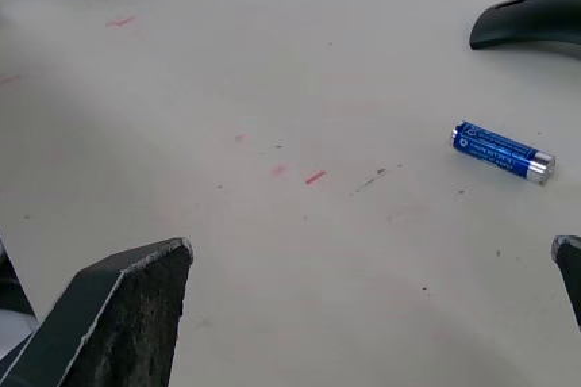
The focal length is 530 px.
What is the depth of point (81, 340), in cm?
6.1
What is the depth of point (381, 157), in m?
0.258
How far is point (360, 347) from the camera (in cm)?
19.5
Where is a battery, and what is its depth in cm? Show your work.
Location: (481, 144)
Edge pixels: (453, 133), (551, 172)
Apparent size = sqrt((551 - 453)**2 + (172 - 133)**2) = 105 px
Actual size ~ 4.8 cm
Distance from the camera = focal length * actual size / apparent size = 530 * 4.8 / 105 = 24.2 cm
